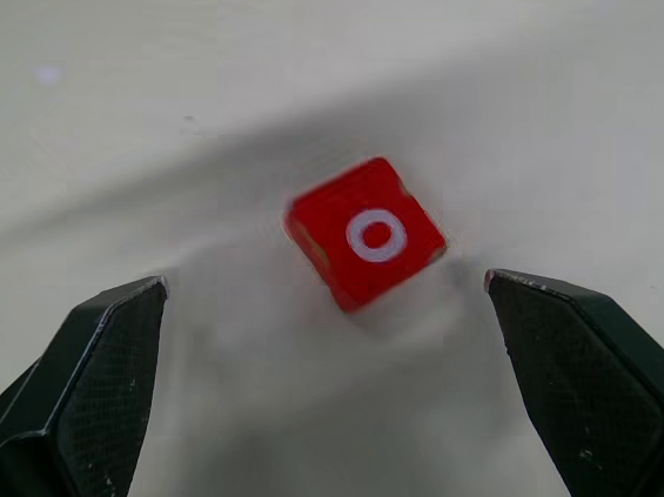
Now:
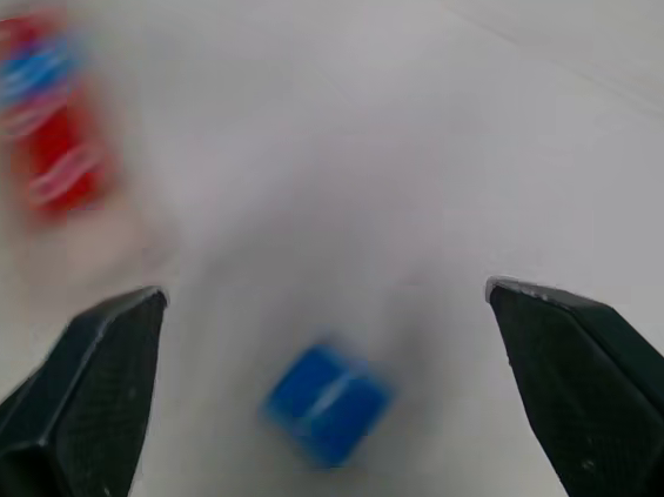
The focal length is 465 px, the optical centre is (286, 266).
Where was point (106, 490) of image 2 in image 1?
on the gripper
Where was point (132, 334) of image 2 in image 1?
on the gripper
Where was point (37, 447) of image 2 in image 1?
on the gripper
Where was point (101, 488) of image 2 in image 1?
on the gripper
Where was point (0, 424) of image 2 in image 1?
on the gripper
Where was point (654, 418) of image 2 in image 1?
on the gripper
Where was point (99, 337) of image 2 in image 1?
on the gripper
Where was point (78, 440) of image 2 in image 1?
on the gripper
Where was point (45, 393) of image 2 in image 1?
on the gripper
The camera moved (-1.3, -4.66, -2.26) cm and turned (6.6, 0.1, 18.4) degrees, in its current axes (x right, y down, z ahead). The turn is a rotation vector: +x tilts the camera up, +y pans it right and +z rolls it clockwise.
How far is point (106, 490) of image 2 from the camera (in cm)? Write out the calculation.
In image 1: it moves with the camera, so can't triangulate
Depth ≈ 6.8 cm
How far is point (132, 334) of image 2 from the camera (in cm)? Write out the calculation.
In image 1: it moves with the camera, so can't triangulate
Depth ≈ 8.1 cm
